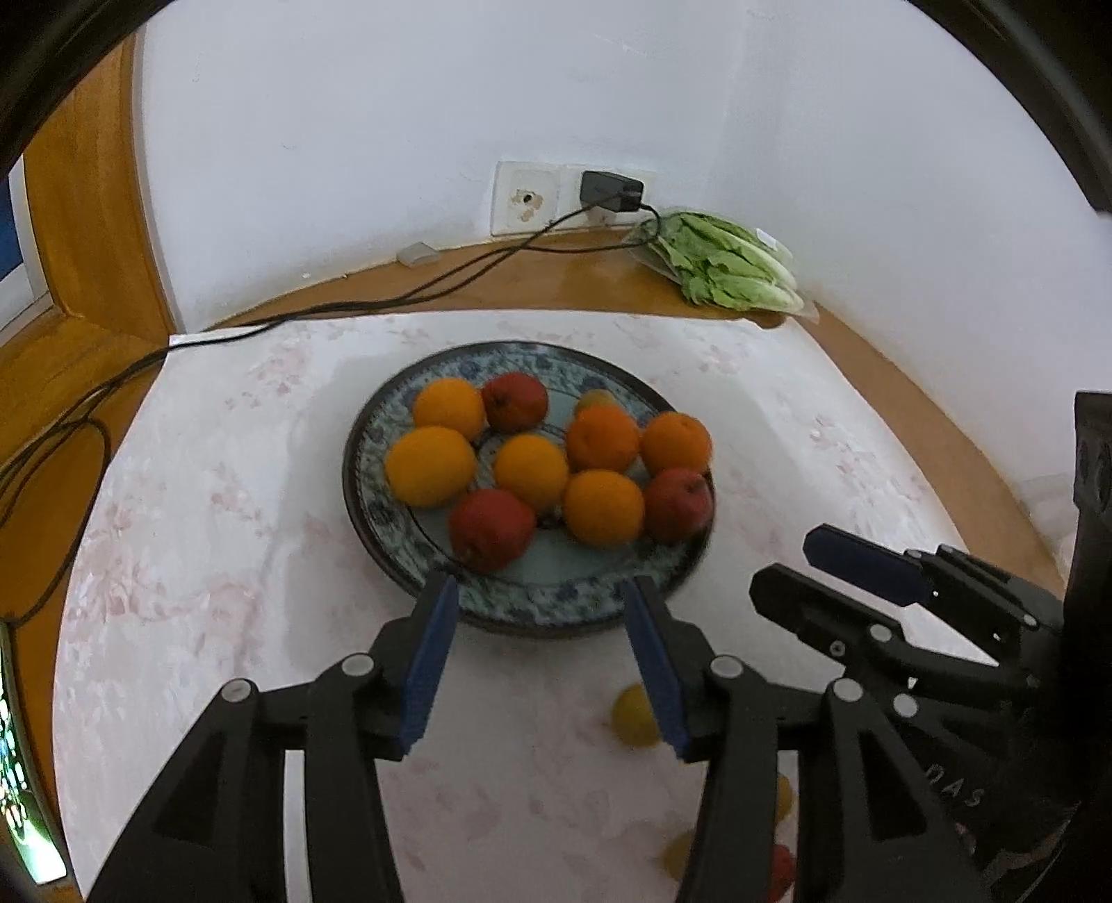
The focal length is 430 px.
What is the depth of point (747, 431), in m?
0.258
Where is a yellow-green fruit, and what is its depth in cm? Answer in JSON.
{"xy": [631, 716], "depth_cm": 12.7}
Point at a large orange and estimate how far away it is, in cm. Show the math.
Pixel: (604, 437)
Endpoints: (566, 435), (639, 440)
Apparent size = sqrt((639 - 566)^2 + (440 - 435)^2) = 73 px
Real size ≈ 3.3 cm
Distance = focal length * real size / apparent size = 430 * 3.3 / 73 = 19.4 cm
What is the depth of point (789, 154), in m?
0.408
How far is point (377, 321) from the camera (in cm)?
28.7
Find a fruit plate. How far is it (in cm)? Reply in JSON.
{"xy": [561, 587], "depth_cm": 16.6}
